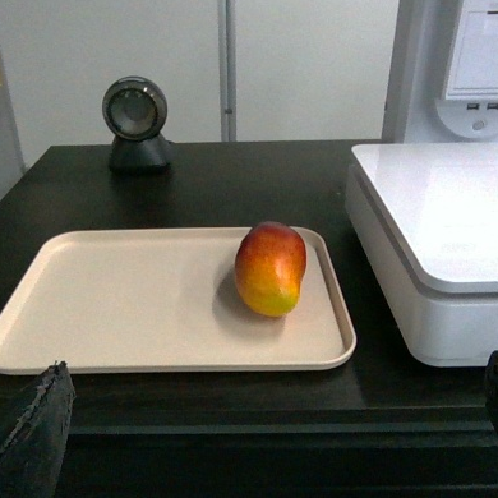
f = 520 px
The true width of the mango is 2 inches.
